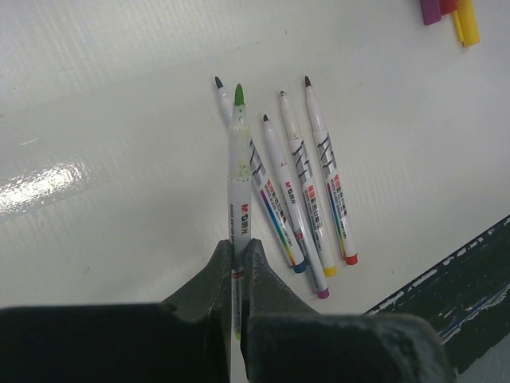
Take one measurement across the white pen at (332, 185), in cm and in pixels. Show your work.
Actual size ≈ 13.5 cm
Opposite edges: (306, 76), (352, 264)
Size in pixels = √((352 - 306)² + (264 - 76)²) = 194 px
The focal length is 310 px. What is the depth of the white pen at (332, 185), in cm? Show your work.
Depth = focal length × actual size / size in pixels = 310 × 13.5 / 194 = 21.6 cm
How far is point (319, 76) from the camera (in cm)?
20.8
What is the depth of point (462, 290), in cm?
28.3
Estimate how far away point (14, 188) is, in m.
0.151
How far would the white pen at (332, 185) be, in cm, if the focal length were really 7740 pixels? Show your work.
Depth = focal length × actual size / size in pixels = 7740 × 13.5 / 194 = 538.6 cm
